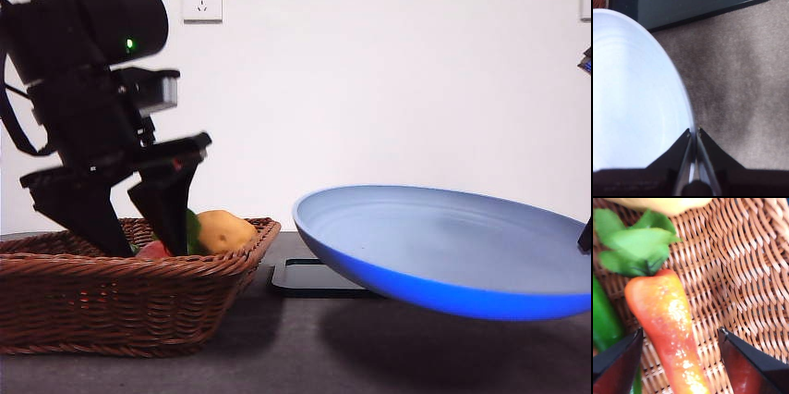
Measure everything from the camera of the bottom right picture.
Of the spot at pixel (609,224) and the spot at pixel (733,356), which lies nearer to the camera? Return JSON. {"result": "spot at pixel (733,356)"}
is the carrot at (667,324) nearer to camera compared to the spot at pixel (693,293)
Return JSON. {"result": true}
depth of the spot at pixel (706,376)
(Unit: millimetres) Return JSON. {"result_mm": 158}
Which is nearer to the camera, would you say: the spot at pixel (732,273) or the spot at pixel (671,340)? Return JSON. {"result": "spot at pixel (671,340)"}
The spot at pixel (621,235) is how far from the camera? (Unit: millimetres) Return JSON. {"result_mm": 111}
